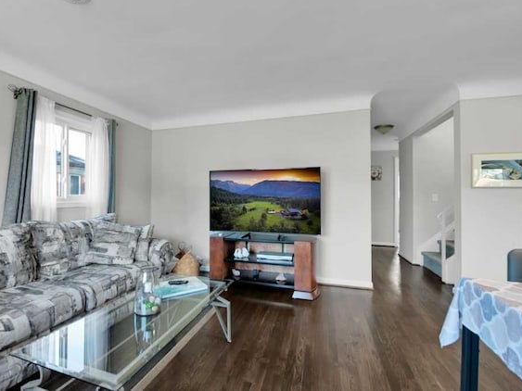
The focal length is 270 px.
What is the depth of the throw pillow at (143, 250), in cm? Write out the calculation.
Edge pixels: (143, 238), (141, 261)
Actual span ≈ 26.5 cm
Span in the image = √((143 - 141)² + (261 - 238)²) = 23 px
Distance = focal length × actual span / span in the image = 270 × 26.5 / 23 = 311.1 cm
